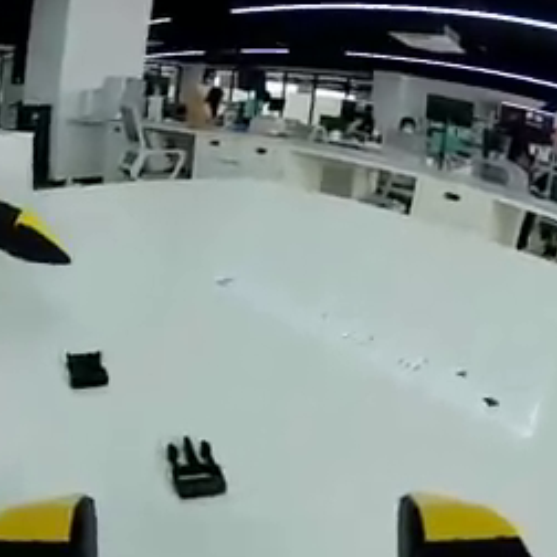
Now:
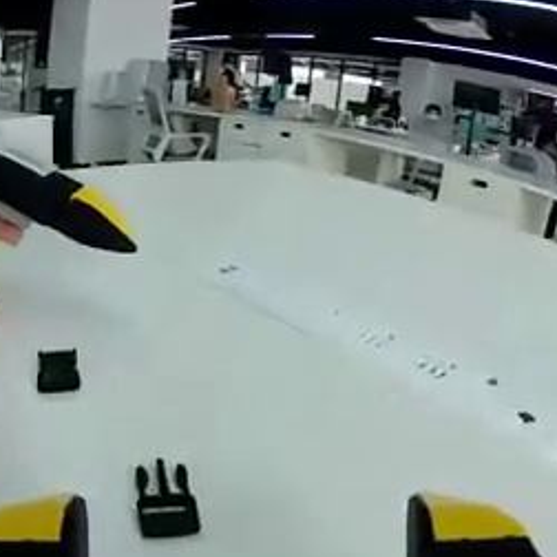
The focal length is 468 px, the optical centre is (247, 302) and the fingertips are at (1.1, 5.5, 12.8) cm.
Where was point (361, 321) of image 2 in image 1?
[345, 324]
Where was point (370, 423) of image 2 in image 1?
[358, 410]
